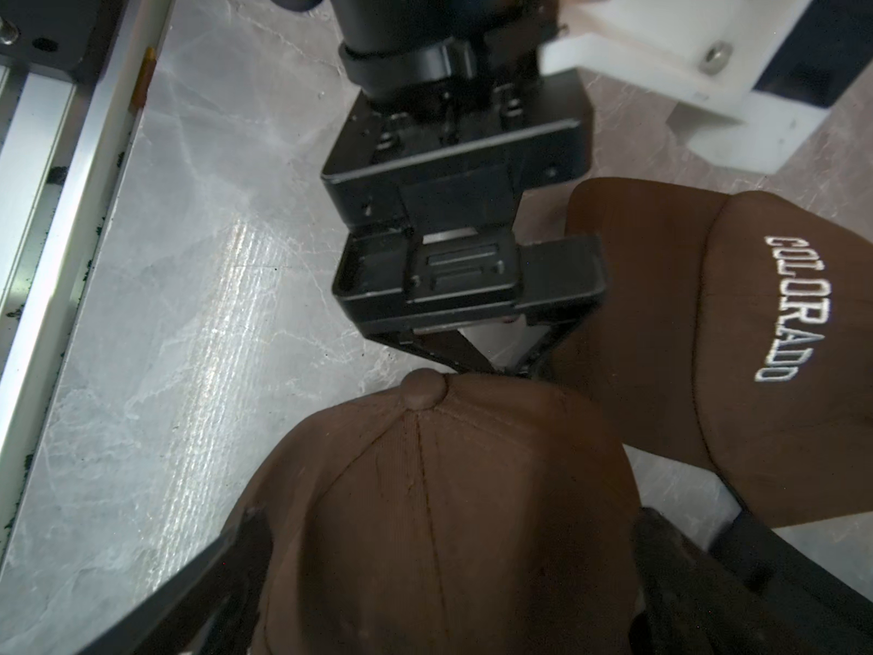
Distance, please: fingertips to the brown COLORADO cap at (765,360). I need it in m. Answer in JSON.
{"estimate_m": 0.179}
